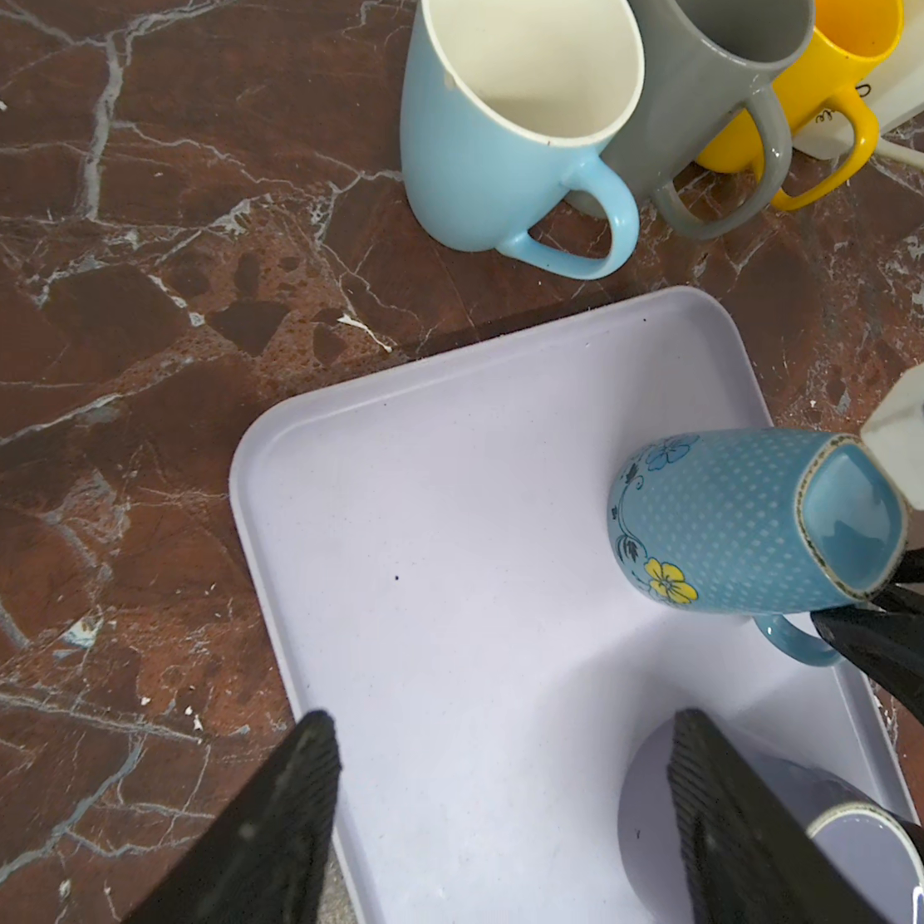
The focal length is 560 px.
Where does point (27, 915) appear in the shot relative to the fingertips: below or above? below
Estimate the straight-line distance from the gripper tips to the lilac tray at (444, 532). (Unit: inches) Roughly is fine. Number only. 6
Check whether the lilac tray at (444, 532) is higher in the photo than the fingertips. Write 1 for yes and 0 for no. 1
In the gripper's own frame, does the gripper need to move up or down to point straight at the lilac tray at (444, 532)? down
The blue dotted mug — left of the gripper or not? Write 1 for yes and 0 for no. 0
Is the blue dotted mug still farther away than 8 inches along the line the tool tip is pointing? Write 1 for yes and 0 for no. 0
